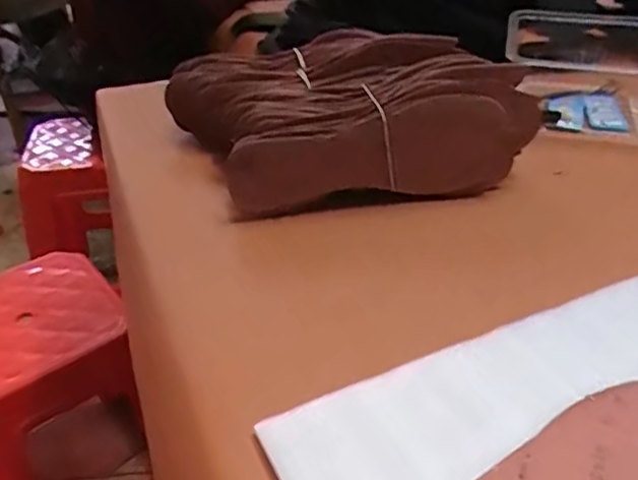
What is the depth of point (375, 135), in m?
0.624
